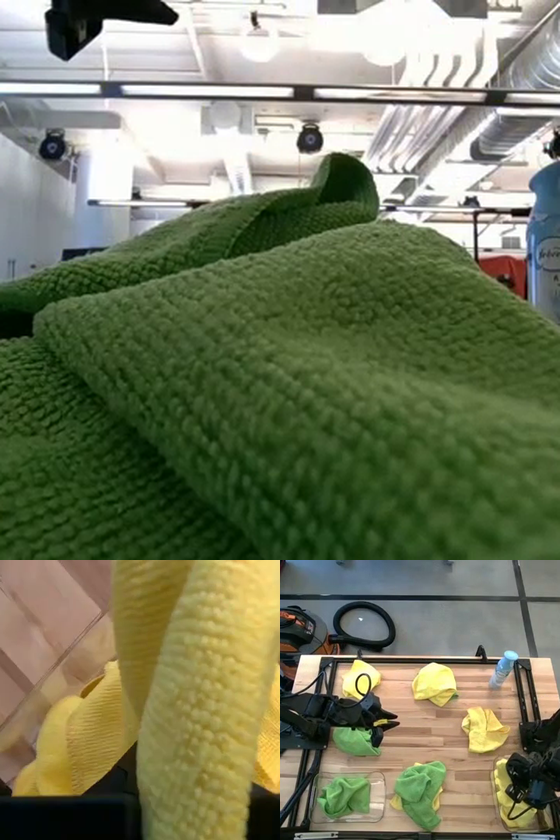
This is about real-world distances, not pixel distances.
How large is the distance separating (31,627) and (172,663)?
189mm

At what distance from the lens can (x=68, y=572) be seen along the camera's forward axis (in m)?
0.20

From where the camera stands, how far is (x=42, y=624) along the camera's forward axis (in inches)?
8.37

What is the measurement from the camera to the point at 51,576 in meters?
0.20

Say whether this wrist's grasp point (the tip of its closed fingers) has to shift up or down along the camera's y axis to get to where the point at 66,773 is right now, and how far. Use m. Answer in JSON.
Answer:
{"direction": "down", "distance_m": 0.023}

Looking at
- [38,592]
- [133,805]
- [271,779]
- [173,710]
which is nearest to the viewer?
[133,805]

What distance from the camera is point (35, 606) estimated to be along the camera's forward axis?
210 millimetres

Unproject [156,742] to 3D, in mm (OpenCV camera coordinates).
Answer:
(4, 11, 63)

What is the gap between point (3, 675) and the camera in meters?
0.23

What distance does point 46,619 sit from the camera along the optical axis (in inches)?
8.32

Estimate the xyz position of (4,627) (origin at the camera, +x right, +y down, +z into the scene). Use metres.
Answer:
(-0.117, -0.062, 0.218)

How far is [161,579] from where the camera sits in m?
0.07

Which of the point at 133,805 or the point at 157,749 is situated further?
the point at 157,749

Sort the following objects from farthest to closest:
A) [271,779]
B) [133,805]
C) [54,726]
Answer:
[54,726] > [271,779] > [133,805]

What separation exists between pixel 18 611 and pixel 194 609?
199 millimetres

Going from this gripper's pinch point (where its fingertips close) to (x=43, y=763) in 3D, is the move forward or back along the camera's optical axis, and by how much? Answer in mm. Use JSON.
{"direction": "forward", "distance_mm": 41}

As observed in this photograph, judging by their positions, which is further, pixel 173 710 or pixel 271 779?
pixel 271 779

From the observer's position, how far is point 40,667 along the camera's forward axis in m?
0.22

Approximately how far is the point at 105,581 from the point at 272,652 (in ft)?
0.56

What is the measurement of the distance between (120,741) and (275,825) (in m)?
0.10

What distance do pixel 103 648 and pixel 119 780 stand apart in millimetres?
160

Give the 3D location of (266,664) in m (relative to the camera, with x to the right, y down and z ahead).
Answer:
(0.030, -0.008, 0.060)

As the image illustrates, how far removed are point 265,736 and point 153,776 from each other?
0.09 meters

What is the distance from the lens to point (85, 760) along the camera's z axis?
0.444ft

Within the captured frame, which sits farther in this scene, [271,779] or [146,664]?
[271,779]

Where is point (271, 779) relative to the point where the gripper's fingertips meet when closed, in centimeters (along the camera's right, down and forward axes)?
(5.5, 2.1, 1.6)

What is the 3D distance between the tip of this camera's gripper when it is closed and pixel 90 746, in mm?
45
